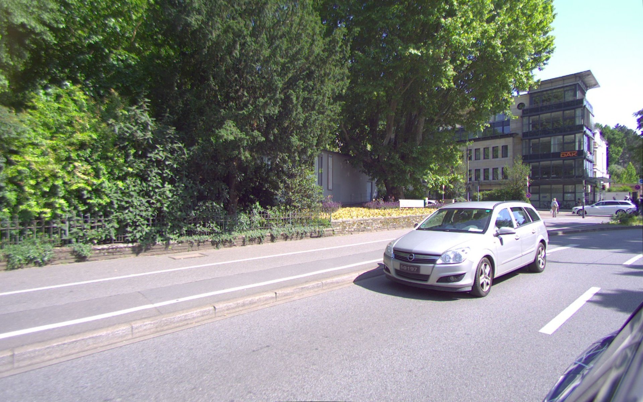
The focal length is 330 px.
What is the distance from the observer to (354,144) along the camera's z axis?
29343 mm

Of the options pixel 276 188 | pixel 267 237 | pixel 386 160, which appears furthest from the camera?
pixel 386 160

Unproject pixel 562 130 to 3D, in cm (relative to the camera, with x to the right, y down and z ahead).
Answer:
(3386, -880, 4588)

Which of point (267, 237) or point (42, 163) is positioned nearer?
point (42, 163)

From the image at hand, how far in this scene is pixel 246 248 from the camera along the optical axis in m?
9.33

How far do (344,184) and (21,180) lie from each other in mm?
27056

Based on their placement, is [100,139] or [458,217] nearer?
[458,217]

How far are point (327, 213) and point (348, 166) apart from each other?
19.6 meters

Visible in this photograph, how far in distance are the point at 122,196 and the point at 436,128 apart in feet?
87.9

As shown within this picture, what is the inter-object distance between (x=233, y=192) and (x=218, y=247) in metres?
2.03

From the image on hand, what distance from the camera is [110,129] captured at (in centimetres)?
805

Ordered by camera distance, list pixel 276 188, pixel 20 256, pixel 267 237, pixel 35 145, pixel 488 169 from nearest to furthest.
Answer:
pixel 20 256 → pixel 35 145 → pixel 267 237 → pixel 276 188 → pixel 488 169

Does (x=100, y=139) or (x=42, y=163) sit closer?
(x=42, y=163)

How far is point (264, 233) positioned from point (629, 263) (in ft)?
30.3

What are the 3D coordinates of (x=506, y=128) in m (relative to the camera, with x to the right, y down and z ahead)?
(32.55, -11.29, 57.10)

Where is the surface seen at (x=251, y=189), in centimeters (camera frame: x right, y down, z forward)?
(-261, -28, 1319)

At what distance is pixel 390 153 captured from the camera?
28984mm

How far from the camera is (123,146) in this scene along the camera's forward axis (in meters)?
8.36

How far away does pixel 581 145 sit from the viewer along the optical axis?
49.7 metres

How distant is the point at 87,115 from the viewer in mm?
7851

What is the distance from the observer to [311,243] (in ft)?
34.5

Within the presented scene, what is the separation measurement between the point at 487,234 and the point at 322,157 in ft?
80.2

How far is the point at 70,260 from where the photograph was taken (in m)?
7.17
